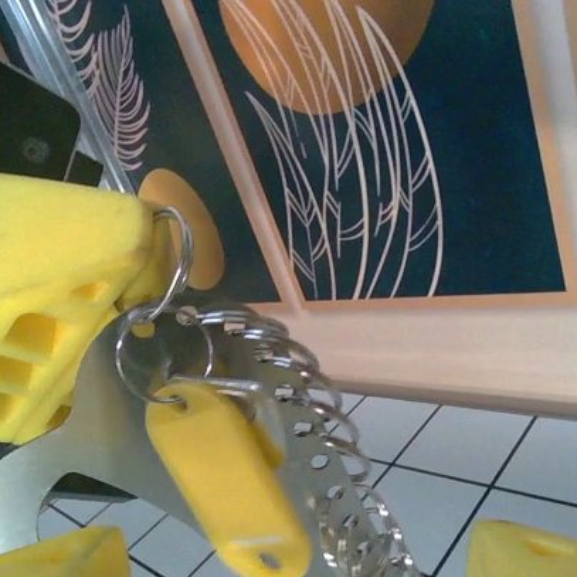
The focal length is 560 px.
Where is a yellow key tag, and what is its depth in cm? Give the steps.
Pixel: (230, 485)
Endpoints: (190, 508), (277, 457)
Span in the image = sqrt((277 - 190)**2 + (508 - 457)**2) = 101 px
Physical span ~ 1.7 cm
Distance = focal length * physical span / span in the image = 560 * 1.7 / 101 = 9.4 cm
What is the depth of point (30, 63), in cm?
73.0
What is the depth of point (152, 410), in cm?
9.9
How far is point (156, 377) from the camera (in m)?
0.10
